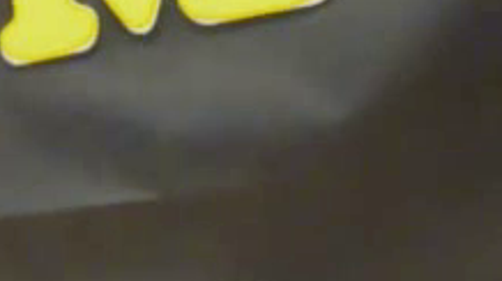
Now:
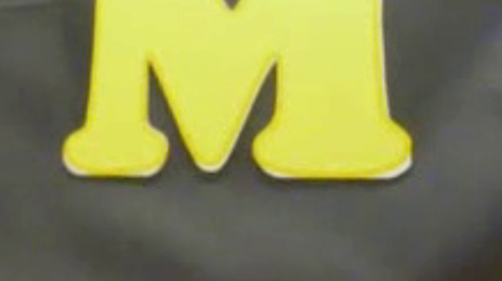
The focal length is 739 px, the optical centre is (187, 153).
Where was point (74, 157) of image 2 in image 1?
[11, 49]
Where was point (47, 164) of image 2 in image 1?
out of view
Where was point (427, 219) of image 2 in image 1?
[361, 37]
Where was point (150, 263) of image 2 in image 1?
[106, 134]
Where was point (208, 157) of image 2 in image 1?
[138, 20]
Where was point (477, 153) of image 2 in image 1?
out of view
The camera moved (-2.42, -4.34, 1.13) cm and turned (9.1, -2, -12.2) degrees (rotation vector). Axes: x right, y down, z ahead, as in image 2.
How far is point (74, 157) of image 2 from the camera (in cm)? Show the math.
Match in image 1: (11, 49)
Lens distortion: too large to triangulate
Depth by eye: about 79.5 cm
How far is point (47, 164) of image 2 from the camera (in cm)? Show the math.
Match in image 1: out of view, so can't triangulate
Depth by eye: about 80.4 cm
